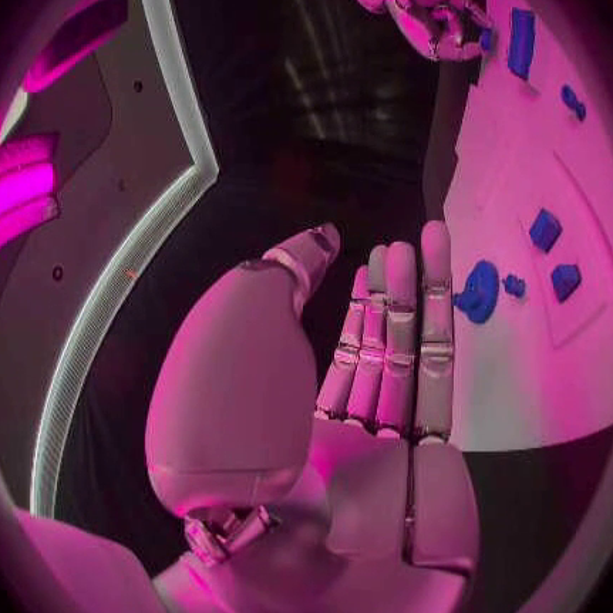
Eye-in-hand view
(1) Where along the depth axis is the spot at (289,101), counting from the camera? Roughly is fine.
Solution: 782 mm.
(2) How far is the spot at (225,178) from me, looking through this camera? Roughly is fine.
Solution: 1117 mm.
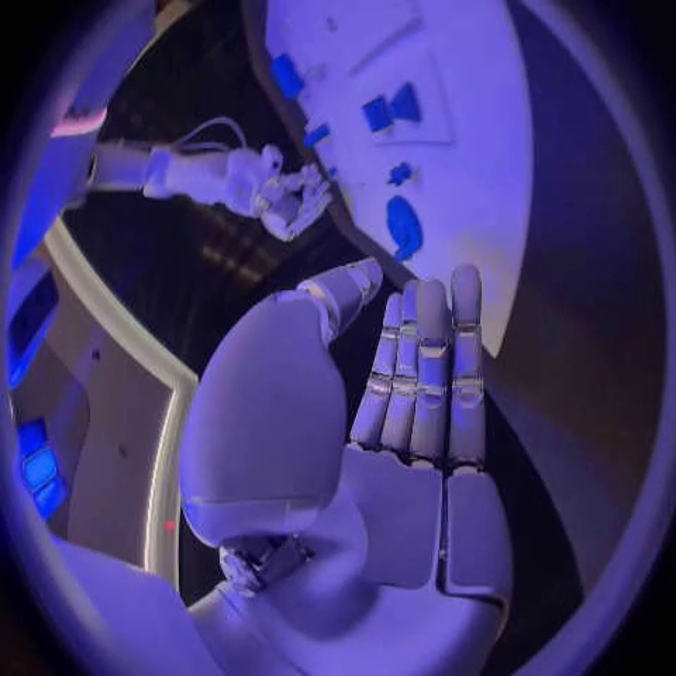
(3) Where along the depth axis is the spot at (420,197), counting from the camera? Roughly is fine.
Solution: 160 mm.
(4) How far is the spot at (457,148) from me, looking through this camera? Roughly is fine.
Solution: 88 mm.
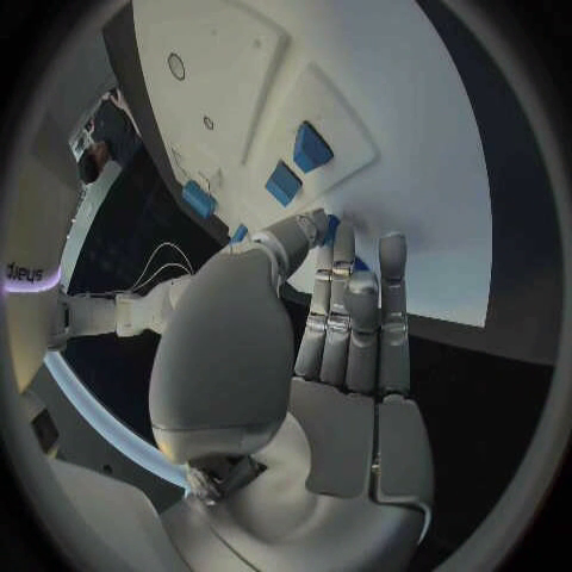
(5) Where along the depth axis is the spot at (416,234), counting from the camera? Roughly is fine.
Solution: 89 mm.
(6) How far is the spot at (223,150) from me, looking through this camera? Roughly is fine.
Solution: 130 mm.
